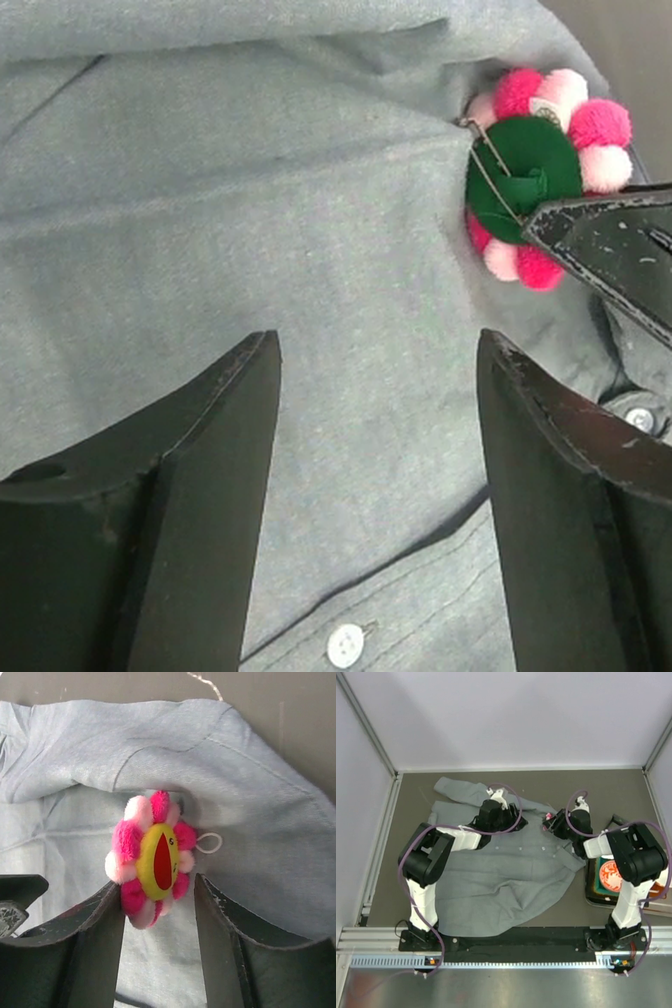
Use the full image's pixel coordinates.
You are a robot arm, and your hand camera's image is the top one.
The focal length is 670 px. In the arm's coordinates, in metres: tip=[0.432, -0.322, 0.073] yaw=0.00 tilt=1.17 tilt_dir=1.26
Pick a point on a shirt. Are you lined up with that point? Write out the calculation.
Shirt: pixel (122, 159)
Where the gripper would land, going straight down: (276, 357)
Gap right in the picture ≈ -0.047 m
Gap up in the picture ≈ 0.048 m
Picture right, in the arm's axes = (cos(yaw), sin(yaw)) = (cos(0.00), sin(0.00)) = (1.000, 0.000)
Picture up, in the arm's axes = (-sin(yaw), cos(yaw)) = (0.000, 1.000)
Move = gap right × picture right + gap up × picture up = -0.047 × (1.000, 0.000) + 0.048 × (0.000, 1.000) = (-0.047, 0.048) m
New position = tip + move = (0.432, -0.322) + (-0.047, 0.048) = (0.385, -0.274) m
Distance to move = √((-0.047)² + 0.048²) = 0.067 m
Lined up (within 0.02 m)? 0.067 ≥ 0.02, so no
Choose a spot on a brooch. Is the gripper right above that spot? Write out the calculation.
Brooch: pixel (542, 176)
Where the gripper would land, going straight down: (276, 357)
Gap right in the picture ≈ 0.072 m
Gap up in the picture ≈ 0.057 m
Picture right, in the arm's axes = (cos(yaw), sin(yaw)) = (cos(0.00), sin(0.00)) = (1.000, 0.000)
Picture up, in the arm's axes = (-sin(yaw), cos(yaw)) = (0.000, 1.000)
Move = gap right × picture right + gap up × picture up = 0.072 × (1.000, 0.000) + 0.057 × (0.000, 1.000) = (0.072, 0.057) m
New position = tip + move = (0.432, -0.322) + (0.072, 0.057) = (0.504, -0.265) m
Distance to move = √(0.072² + 0.057²) = 0.092 m
Lined up (within 0.02 m)? 0.092 ≥ 0.02, so no
